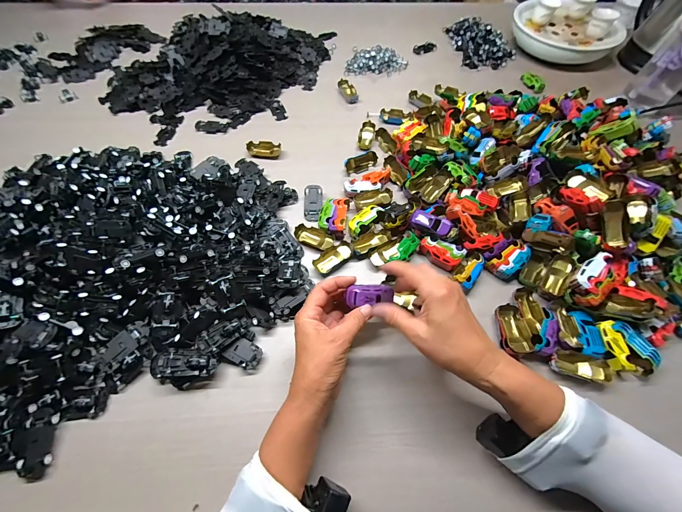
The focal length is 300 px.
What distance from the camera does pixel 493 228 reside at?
460mm

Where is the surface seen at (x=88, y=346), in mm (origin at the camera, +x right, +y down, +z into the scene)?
(-321, 116, 376)

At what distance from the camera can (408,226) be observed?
0.47 metres

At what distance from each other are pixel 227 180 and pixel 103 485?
0.42 m

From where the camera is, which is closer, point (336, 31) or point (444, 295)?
point (444, 295)

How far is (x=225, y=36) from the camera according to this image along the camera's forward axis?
2.008 feet

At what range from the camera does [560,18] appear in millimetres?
739

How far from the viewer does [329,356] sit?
0.963ft

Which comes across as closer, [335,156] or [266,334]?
[266,334]

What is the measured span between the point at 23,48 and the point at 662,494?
4.340 ft

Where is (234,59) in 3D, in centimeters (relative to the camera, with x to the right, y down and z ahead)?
(-22.0, -40.6, 61.2)

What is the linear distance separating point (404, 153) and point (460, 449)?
0.43 meters

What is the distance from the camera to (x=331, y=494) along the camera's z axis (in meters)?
0.28

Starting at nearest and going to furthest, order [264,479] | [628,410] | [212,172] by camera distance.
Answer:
[264,479] < [628,410] < [212,172]

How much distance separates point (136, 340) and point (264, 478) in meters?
0.23

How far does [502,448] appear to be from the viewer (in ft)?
0.98

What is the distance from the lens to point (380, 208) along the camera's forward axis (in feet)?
1.55

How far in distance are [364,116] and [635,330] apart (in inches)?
22.16

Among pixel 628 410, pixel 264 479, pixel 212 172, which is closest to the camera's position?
pixel 264 479

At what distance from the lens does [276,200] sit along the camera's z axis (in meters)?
0.49

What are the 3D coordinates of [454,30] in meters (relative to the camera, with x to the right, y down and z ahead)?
(0.297, -0.588, 0.770)

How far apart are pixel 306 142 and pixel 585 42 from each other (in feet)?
2.35

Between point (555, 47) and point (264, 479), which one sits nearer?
point (264, 479)
